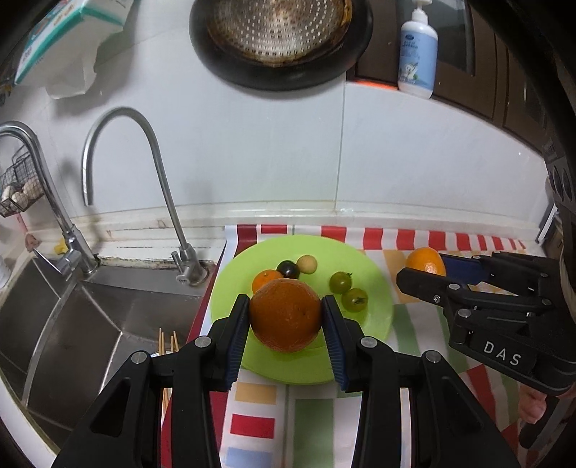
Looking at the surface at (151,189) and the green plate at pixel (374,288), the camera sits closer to the green plate at pixel (374,288).
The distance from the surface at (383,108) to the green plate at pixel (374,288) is 25 cm.
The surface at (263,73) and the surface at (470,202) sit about 43 cm from each other.
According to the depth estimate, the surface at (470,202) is 32 cm from the camera.
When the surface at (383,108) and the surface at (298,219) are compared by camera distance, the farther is the surface at (298,219).
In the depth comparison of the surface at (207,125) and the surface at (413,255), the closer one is the surface at (413,255).
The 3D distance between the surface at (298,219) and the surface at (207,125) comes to 20 cm.
